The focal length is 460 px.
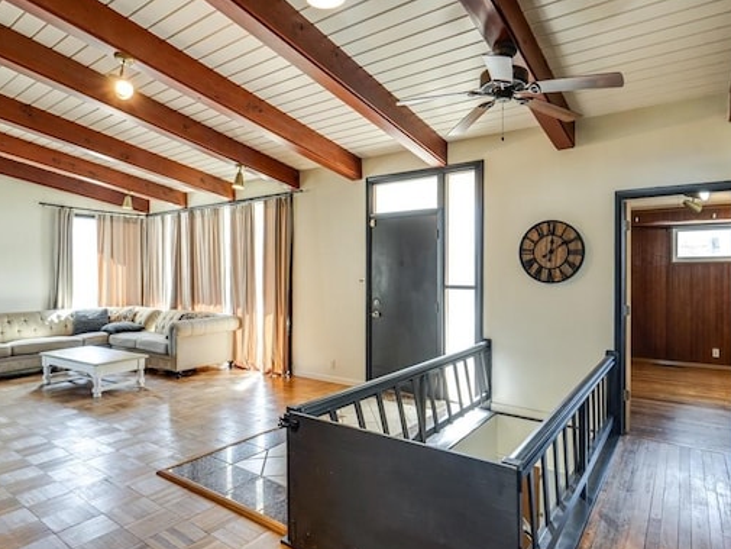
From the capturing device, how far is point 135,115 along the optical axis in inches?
169

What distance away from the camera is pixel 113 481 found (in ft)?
10.2

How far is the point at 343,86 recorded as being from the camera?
128 inches

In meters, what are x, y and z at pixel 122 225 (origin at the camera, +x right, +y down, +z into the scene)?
(-4.20, -0.86, 8.27)

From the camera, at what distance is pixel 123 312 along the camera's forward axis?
299 inches

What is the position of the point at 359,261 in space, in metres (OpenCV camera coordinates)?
(-0.06, -0.16, 5.56)

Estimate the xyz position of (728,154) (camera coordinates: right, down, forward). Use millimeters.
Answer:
(2756, -912, 3250)

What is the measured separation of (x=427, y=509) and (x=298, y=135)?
12.4 feet

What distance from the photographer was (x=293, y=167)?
6.06m

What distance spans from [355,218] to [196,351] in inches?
114

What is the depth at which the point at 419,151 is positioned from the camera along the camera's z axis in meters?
4.43

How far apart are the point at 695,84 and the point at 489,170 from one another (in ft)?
5.85

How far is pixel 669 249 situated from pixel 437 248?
3914 millimetres

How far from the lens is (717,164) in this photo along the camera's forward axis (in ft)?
10.8

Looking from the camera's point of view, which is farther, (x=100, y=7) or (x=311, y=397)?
(x=311, y=397)

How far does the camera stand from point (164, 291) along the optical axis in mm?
7987

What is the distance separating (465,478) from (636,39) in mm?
2790

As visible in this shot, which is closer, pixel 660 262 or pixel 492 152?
pixel 492 152

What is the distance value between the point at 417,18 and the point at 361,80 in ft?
2.51

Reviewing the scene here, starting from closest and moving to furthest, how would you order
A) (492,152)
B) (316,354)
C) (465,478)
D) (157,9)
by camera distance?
(465,478) → (157,9) → (492,152) → (316,354)

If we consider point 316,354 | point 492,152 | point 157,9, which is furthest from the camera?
point 316,354

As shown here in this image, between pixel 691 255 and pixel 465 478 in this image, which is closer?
pixel 465 478

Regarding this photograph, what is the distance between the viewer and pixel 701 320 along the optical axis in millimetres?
6031
